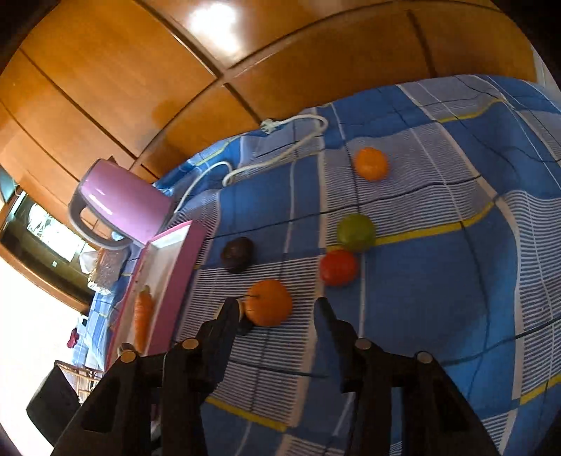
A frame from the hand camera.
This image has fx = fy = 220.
How wide do my fingers need to spread to hold the red tomato @ x=338, y=267?
1: 0.09 metres 2: 0.05 metres 3: 0.03 metres

3

Depth of the red tomato @ x=338, y=267 from the viewer?
1: 0.08 metres 2: 0.15 metres 3: 0.04 metres

2

I'm trying to tell which is farther from the camera, the small orange fruit @ x=371, y=164 or the blue checked cloth @ x=438, y=298.
1: the small orange fruit 2: the blue checked cloth

1

